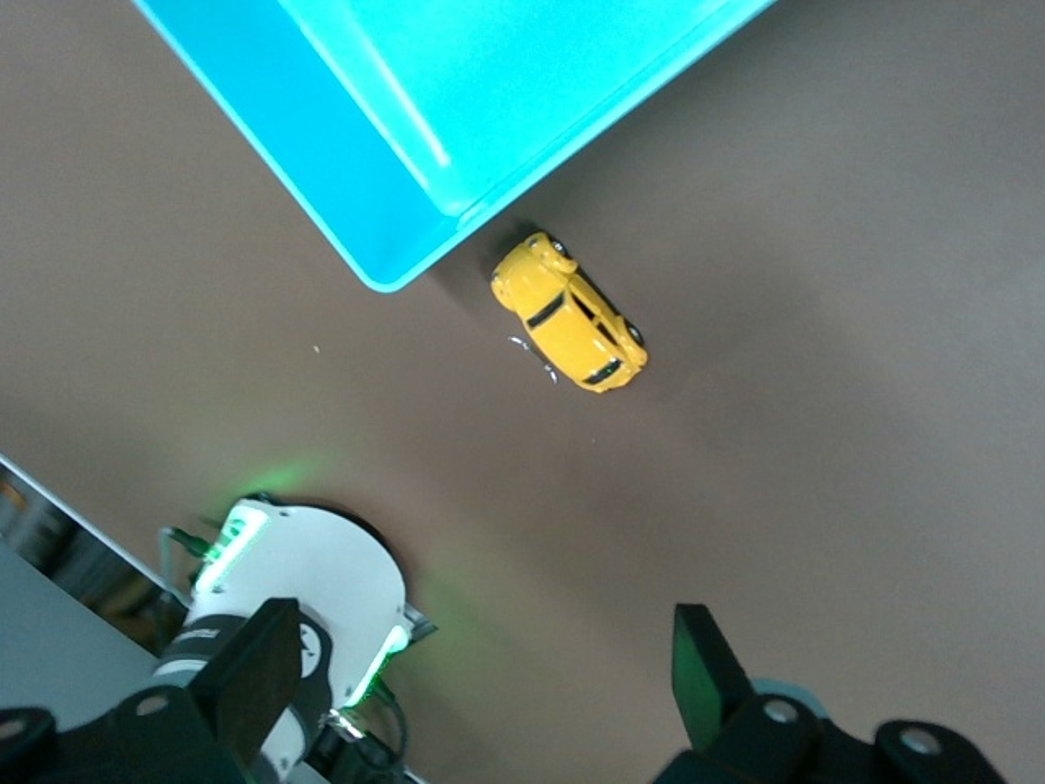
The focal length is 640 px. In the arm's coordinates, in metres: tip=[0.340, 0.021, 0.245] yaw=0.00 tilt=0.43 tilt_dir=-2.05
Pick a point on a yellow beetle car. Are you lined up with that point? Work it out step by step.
Yellow beetle car: at (578, 330)
Spot straight below the gripper: (588, 334)
Offset right in the picture ~ -0.006 m
Offset up in the picture ~ 0.002 m
Picture right, in the arm's axes = (cos(yaw), sin(yaw)) = (cos(0.00), sin(0.00)) = (1.000, 0.000)
Picture up, in the arm's axes = (-sin(yaw), cos(yaw)) = (0.000, 1.000)
Move = offset right * picture right + offset up * picture up = -0.006 * (1.000, 0.000) + 0.002 * (0.000, 1.000) = (-0.006, 0.002) m
Goal = tip + move = (0.340, 0.021) + (-0.006, 0.002) = (0.334, 0.023) m
Distance to move = sqrt((-0.006)**2 + 0.002**2) = 0.006 m
Lined up (within 0.02 m)? 0.006 < 0.02, so yes
